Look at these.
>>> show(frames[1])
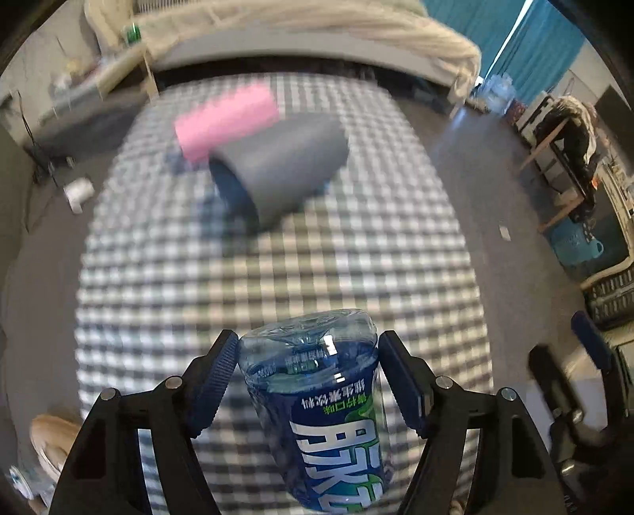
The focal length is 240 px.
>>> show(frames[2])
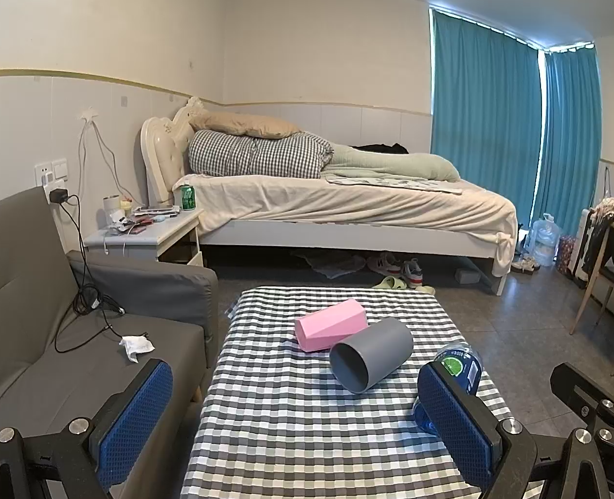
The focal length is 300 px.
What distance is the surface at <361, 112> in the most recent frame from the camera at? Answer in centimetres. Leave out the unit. 271.6
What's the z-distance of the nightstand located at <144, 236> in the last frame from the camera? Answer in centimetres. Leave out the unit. 101.2
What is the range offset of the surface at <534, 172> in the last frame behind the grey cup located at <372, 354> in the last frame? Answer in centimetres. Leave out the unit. 246.0
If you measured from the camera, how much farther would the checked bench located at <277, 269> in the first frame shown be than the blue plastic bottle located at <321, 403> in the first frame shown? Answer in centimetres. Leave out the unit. 10.5
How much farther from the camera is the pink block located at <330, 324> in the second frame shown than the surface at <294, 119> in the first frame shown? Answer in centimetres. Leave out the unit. 24.6
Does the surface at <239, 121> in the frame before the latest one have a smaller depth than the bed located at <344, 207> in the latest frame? yes
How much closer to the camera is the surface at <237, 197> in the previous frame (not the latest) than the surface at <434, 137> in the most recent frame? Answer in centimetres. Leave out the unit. 258.3
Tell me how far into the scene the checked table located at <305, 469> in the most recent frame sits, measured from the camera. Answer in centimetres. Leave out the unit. 23.9
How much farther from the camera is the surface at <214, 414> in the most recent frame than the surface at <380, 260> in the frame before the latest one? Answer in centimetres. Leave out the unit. 9.6
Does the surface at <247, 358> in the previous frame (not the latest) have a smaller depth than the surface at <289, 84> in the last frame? yes
